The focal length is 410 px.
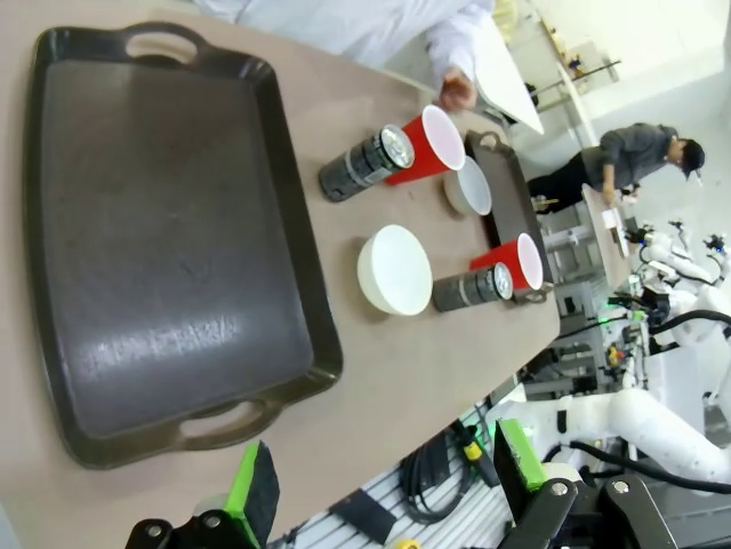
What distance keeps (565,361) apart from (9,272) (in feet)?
10.015

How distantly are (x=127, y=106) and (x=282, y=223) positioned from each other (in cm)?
20.6

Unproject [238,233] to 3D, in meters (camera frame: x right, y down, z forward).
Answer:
(-0.126, -0.046, 0.395)

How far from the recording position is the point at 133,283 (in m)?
0.306

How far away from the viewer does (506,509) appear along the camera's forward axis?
36.41 inches

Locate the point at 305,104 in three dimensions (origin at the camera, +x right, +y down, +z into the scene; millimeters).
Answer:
(-79, -233, 513)

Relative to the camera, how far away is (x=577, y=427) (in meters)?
0.836

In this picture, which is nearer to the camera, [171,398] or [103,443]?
[103,443]

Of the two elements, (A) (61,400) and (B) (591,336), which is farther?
(B) (591,336)

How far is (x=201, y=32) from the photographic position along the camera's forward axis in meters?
0.407

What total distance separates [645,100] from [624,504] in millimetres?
5019

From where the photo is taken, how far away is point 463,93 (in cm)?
69.3

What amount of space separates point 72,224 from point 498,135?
0.919 metres

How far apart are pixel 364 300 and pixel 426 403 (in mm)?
176

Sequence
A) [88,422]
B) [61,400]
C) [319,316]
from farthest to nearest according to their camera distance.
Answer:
[319,316] > [88,422] > [61,400]

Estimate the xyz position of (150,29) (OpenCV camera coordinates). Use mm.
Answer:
(-219, -256, 327)

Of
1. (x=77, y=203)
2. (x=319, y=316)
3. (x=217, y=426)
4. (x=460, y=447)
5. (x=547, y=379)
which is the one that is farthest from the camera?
(x=547, y=379)

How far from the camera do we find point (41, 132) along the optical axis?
0.258 metres

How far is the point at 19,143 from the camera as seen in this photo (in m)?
0.239

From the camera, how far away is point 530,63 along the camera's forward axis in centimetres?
416.5

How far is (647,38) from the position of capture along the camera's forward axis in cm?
337.8

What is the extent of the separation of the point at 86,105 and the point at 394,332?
1.460 feet

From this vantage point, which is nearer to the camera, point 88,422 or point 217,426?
point 88,422
